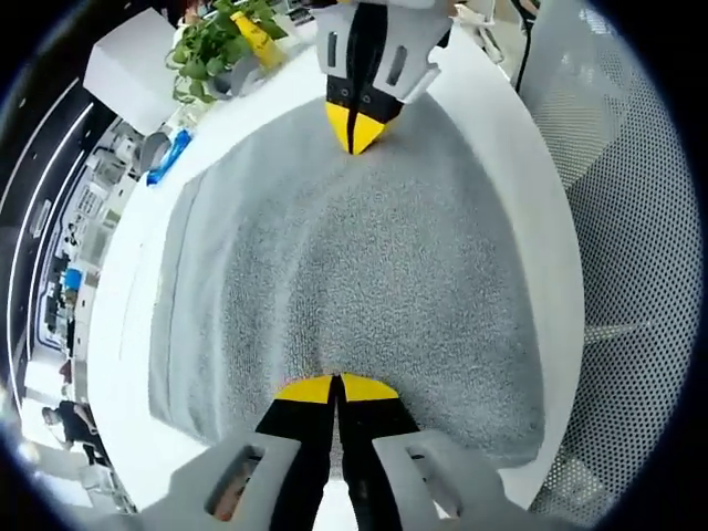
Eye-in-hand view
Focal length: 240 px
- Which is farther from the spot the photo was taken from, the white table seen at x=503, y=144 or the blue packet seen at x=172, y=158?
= blue packet
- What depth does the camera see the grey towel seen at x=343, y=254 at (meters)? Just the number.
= 0.139
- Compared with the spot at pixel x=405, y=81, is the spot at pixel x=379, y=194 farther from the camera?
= yes
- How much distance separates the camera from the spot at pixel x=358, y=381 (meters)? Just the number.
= 0.095
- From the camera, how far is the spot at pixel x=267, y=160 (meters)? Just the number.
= 0.203
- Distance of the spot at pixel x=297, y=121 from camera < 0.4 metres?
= yes
